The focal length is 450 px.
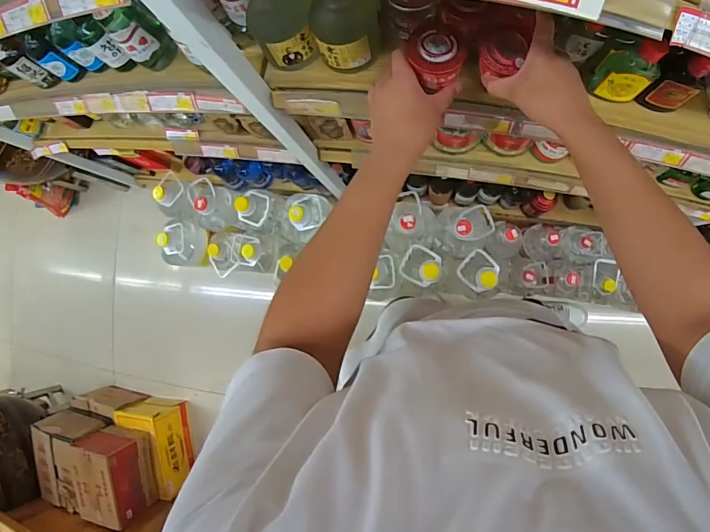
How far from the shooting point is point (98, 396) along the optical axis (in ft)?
4.947

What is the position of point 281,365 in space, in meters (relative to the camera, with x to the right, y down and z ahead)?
(-0.065, 0.083, 0.371)

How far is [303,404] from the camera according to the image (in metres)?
0.329

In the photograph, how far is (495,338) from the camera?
38.0 centimetres

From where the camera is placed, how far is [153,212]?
69.91 inches

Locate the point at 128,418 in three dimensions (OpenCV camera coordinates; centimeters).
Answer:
(-87.8, 54.7, 145.4)

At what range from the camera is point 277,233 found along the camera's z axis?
1402 millimetres

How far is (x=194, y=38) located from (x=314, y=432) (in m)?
0.366

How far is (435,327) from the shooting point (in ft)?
1.364

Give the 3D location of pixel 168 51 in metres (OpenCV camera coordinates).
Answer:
(-0.303, -0.321, 0.587)

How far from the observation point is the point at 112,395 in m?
1.533

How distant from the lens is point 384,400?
27.9 cm

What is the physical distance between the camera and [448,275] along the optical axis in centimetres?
138.3
